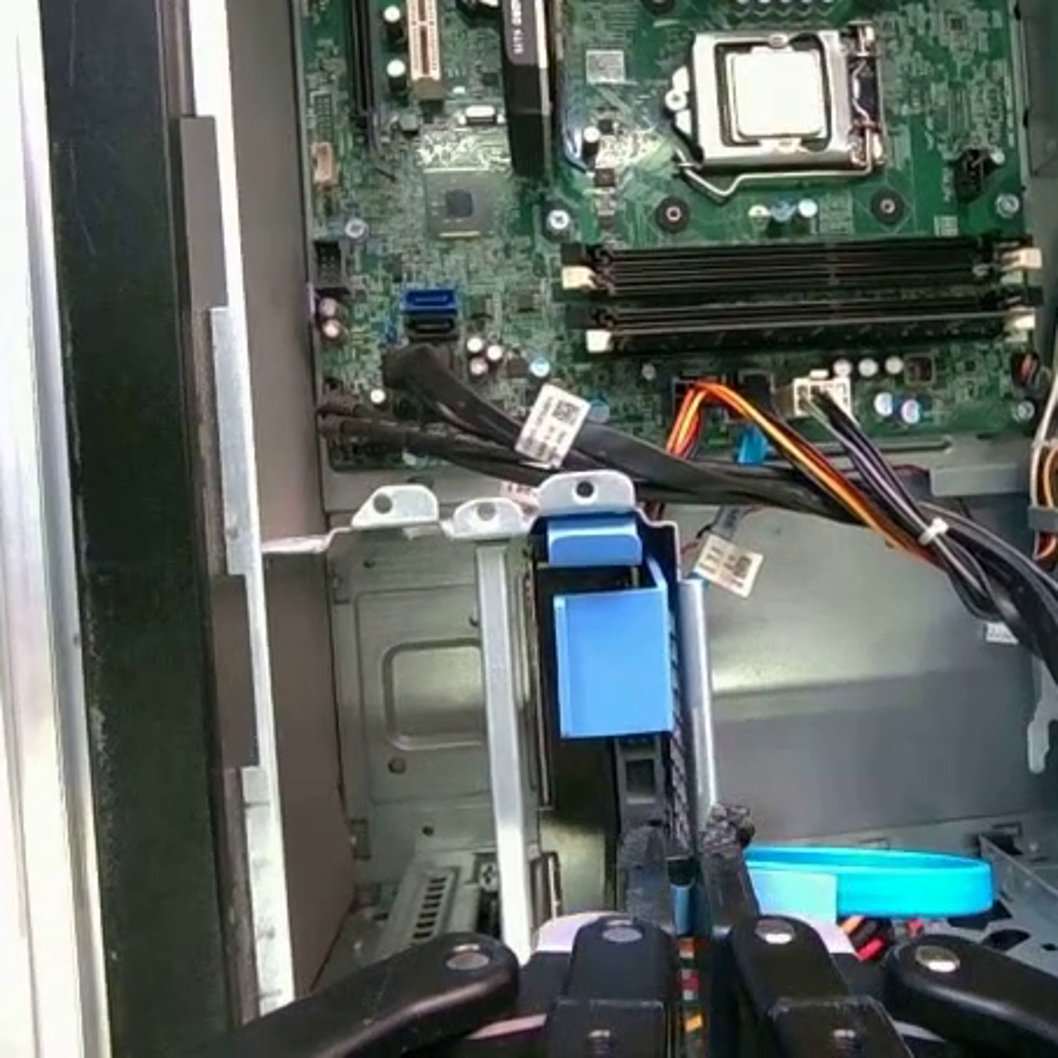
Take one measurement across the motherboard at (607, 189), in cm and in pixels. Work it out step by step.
Actual span ≈ 24.3 cm
Edge pixels: (309, 189), (1021, 189)
Apparent span = 1021 - 309 = 712 px
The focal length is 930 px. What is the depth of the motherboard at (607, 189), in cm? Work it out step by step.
Depth = focal length * actual span / apparent span = 930 * 24.3 / 712 = 31.7 cm
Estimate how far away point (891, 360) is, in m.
0.307
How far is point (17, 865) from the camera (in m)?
0.308
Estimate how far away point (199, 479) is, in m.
0.147
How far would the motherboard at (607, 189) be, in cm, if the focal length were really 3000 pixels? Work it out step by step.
Depth = focal length * actual span / apparent span = 3000 * 24.3 / 712 = 102.4 cm
